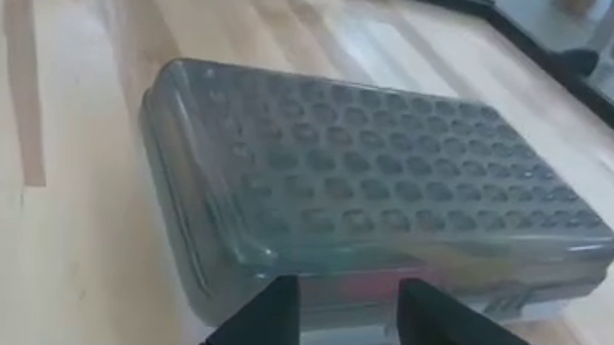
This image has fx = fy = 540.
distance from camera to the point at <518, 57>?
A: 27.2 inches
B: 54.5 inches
A: 27.2 inches
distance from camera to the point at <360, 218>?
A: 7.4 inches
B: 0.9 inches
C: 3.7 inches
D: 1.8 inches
A: 7.4 inches
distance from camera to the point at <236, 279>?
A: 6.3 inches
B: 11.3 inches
A: 6.3 inches
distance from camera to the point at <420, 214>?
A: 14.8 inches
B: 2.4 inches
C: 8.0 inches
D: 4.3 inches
C: 8.0 inches
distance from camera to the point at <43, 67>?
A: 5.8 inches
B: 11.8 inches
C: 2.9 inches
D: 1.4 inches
B: 11.8 inches
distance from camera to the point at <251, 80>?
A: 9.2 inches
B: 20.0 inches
A: 9.2 inches
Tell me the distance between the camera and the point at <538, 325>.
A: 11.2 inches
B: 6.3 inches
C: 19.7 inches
A: 11.2 inches
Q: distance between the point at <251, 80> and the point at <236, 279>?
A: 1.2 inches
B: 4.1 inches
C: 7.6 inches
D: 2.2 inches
B: 4.1 inches
